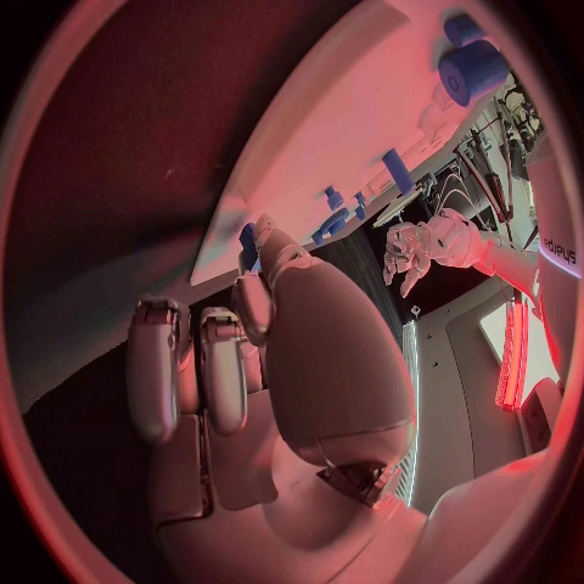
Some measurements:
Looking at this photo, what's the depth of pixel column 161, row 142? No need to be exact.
Around 0.04 metres
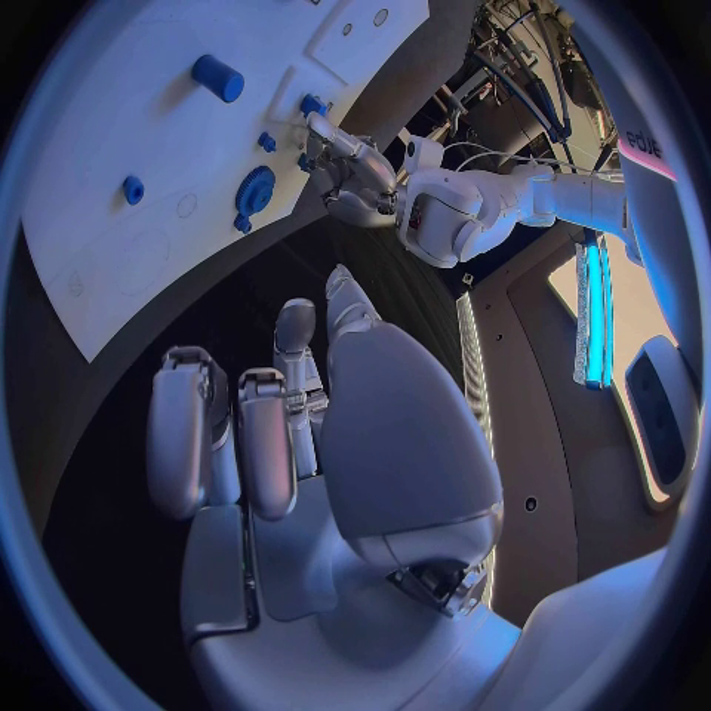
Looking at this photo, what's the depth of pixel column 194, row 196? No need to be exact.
Around 0.14 metres
